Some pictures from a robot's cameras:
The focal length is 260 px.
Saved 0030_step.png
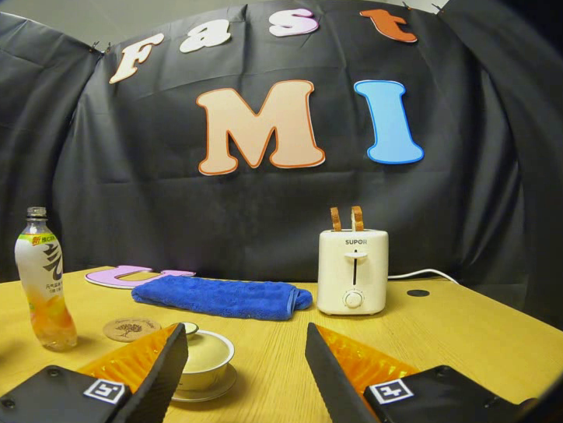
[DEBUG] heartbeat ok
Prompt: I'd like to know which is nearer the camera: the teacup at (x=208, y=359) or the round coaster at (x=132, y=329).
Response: teacup

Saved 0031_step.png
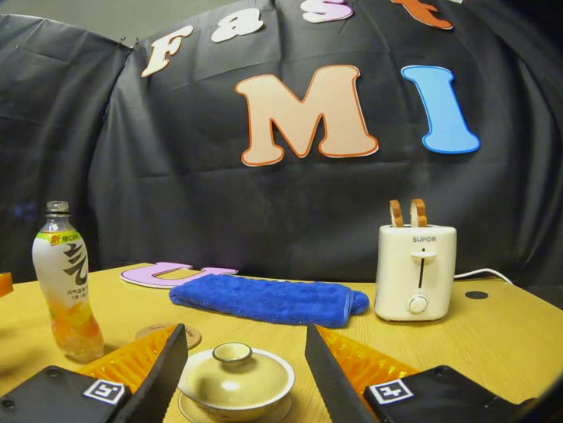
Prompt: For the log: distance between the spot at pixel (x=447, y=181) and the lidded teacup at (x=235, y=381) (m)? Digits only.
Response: 0.640

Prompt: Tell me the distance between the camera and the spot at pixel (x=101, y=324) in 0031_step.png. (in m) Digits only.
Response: 0.288

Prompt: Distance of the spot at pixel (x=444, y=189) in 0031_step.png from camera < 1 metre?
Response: yes

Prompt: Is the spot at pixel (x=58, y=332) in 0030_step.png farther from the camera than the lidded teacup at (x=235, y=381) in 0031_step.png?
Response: yes

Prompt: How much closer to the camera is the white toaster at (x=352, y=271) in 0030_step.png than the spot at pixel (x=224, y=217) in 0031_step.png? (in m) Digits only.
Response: 0.362

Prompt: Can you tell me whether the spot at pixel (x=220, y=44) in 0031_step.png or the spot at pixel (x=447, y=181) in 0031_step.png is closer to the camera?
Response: spot at pixel (x=447, y=181) in 0031_step.png

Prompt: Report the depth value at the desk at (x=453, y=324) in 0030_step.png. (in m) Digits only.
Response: 0.298

